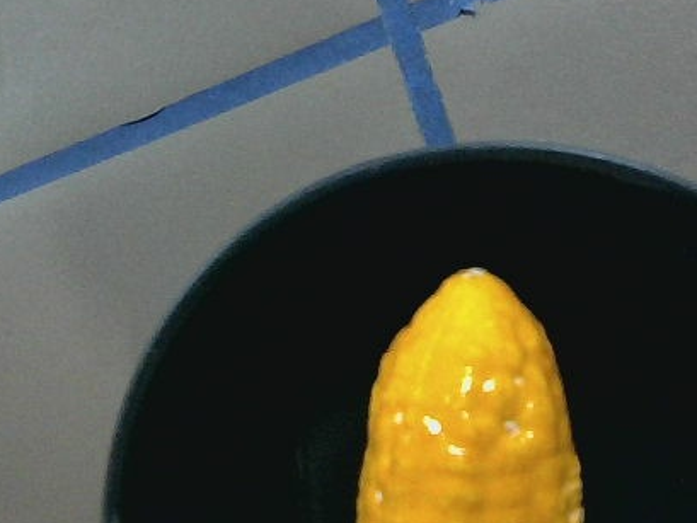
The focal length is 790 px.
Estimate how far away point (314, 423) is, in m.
0.240
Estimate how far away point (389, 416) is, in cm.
17.2
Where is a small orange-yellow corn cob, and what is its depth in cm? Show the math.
Pixel: (471, 488)
Edges: (368, 442), (571, 442)
Size in the image = 571 - 368 = 203 px
Actual size: about 4.4 cm
Depth = focal length * actual size / size in the image = 790 * 4.4 / 203 = 17.1 cm
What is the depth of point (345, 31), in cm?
25.6
